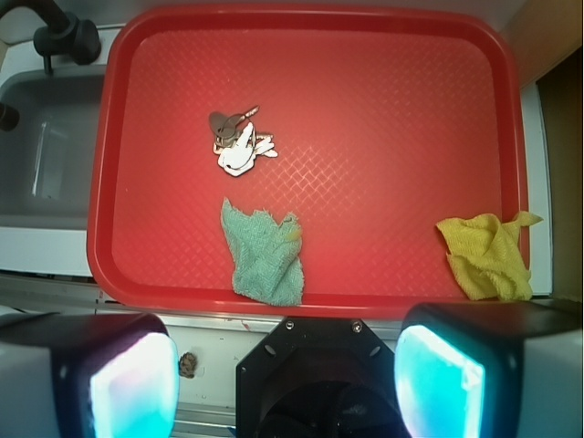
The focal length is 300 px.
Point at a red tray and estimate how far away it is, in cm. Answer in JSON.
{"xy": [391, 109], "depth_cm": 28.8}
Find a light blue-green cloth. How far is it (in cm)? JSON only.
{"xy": [265, 254], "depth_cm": 26.2}
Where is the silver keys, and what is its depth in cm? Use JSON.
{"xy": [239, 145], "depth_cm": 28.6}
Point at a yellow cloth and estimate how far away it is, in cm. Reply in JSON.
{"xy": [486, 255], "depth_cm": 26.1}
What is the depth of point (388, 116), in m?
0.287
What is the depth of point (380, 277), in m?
0.273
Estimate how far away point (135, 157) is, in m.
0.287
